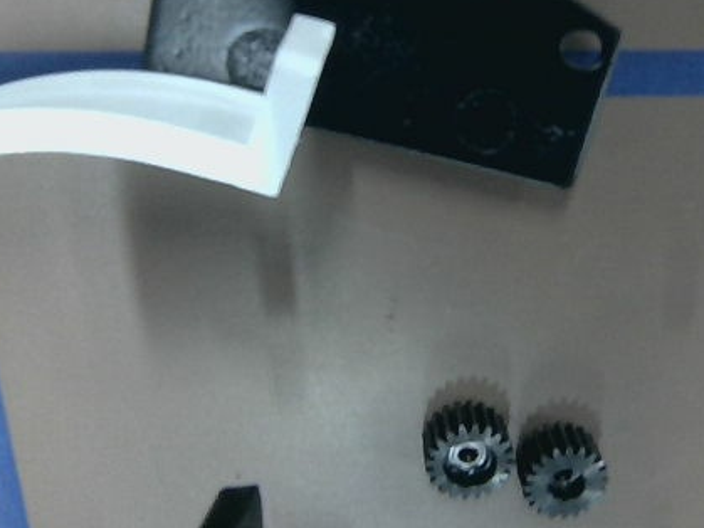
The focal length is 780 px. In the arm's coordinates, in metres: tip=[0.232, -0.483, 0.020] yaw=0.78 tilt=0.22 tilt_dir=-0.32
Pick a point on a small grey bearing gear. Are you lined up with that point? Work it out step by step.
Small grey bearing gear: at (469, 454)
Spot straight below the gripper: (473, 421)
Gap right in the picture ≈ -0.001 m
Gap up in the picture ≈ -0.011 m
Picture right, in the arm's axes = (cos(yaw), sin(yaw)) = (cos(0.78), sin(0.78)) = (0.711, 0.703)
Picture up, in the arm's axes = (-sin(yaw), cos(yaw)) = (-0.703, 0.711)
Move = gap right × picture right + gap up × picture up = -0.001 × (0.711, 0.703) + (-0.011) × (-0.703, 0.711) = (0.007, -0.009) m
New position = tip + move = (0.232, -0.483) + (0.007, -0.009) = (0.239, -0.492) m
Length of the move = √(0.007² + (-0.009)²) = 0.011 m
Lined up (within 0.02 m)? 0.011 < 0.02, so yes
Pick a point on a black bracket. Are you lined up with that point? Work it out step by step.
Black bracket: at (461, 59)
Spot straight below the gripper: (473, 421)
Gap right in the picture ≈ -0.004 m
Gap up in the picture ≈ 0.087 m
Picture right, in the arm's axes = (cos(yaw), sin(yaw)) = (cos(0.78), sin(0.78)) = (0.711, 0.703)
Picture up, in the arm's axes = (-sin(yaw), cos(yaw)) = (-0.703, 0.711)
Move = gap right × picture right + gap up × picture up = -0.004 × (0.711, 0.703) + 0.087 × (-0.703, 0.711) = (-0.064, 0.059) m
New position = tip + move = (0.232, -0.483) + (-0.064, 0.059) = (0.168, -0.424) m
Length of the move = √((-0.064)² + 0.059²) = 0.087 m
Lined up (within 0.02 m)? 0.087 ≥ 0.02, so no
